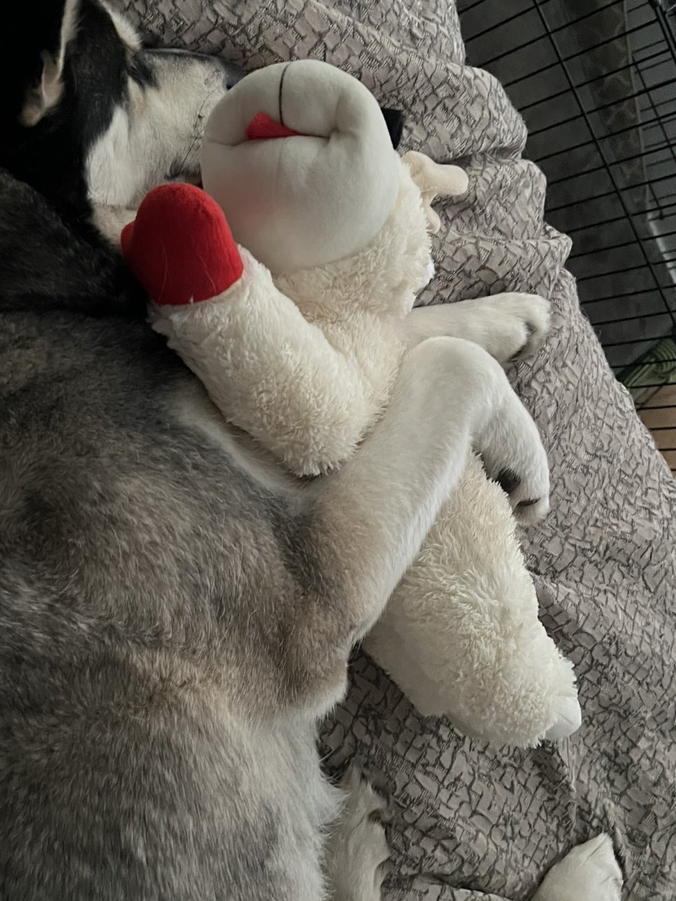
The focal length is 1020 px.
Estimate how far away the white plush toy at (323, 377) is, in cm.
48.2
